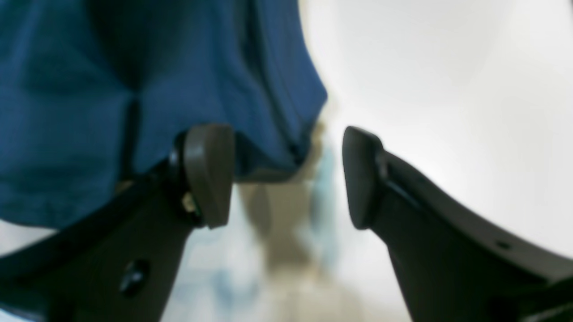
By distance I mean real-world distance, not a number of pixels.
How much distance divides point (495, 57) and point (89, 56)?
0.660ft

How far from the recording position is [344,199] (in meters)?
0.127

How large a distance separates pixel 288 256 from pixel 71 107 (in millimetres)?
131

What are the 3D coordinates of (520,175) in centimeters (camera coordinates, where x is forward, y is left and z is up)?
(12.6, -12.1, -0.8)

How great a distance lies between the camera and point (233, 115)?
11.1 cm

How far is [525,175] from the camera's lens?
12.6 centimetres

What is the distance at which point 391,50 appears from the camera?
0.125m

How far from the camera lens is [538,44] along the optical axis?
125 millimetres

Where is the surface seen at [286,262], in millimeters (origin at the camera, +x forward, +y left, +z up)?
(128, 0, -53)

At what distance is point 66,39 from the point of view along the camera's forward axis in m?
0.112

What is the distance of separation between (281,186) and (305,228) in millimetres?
25

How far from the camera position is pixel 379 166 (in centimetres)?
7.9

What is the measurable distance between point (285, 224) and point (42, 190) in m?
0.117

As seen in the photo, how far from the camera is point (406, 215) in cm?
7.0

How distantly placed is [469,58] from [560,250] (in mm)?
113

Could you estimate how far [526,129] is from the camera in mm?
126

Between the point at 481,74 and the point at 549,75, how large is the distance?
36mm

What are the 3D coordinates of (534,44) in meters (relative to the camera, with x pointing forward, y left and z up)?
(0.125, -0.128, 0.061)
